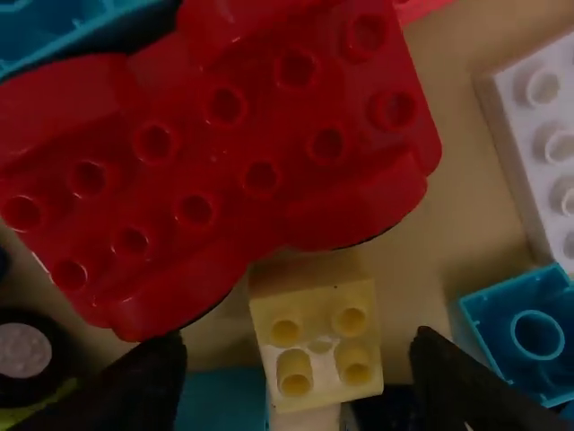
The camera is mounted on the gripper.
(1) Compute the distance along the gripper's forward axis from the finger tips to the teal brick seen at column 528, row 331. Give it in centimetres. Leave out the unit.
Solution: 0.8
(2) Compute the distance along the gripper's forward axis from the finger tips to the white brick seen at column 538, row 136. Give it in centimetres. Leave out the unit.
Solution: 2.5
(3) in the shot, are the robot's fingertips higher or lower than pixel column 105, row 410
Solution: Higher.
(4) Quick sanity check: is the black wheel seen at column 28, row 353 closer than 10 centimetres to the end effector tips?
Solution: Yes.
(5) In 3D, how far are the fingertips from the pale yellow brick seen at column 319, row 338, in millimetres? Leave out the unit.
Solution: 7
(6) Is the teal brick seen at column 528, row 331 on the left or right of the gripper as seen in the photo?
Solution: right
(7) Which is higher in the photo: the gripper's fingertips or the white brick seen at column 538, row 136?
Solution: The white brick seen at column 538, row 136.
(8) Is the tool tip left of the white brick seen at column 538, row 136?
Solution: Yes.
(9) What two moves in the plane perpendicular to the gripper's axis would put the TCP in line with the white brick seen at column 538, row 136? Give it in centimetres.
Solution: right: 6.6; up: 5.1
